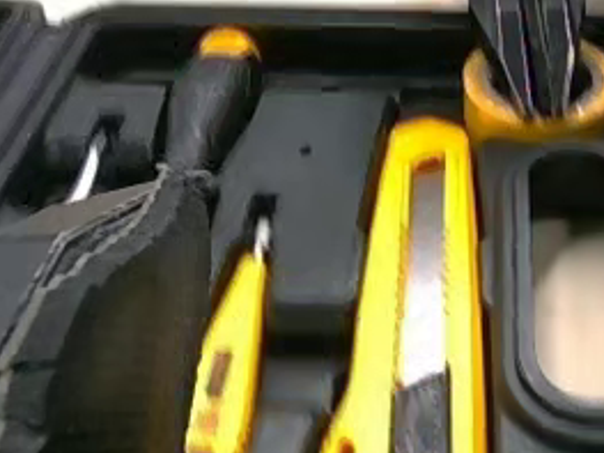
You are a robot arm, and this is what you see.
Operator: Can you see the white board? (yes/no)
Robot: no
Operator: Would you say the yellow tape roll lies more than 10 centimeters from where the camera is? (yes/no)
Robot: yes
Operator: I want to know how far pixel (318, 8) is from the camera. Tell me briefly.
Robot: 30 centimeters, roughly.
